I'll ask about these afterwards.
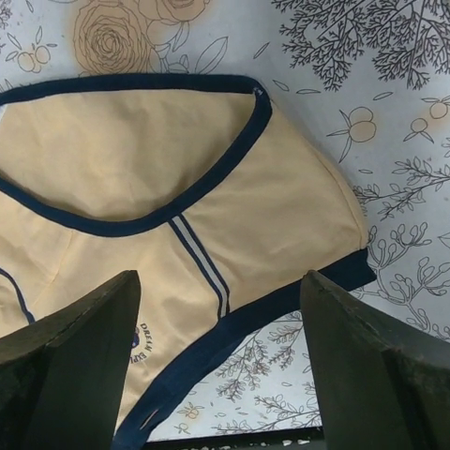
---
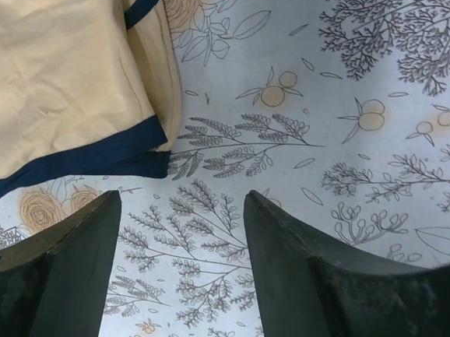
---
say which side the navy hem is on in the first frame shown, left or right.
left
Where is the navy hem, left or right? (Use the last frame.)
left
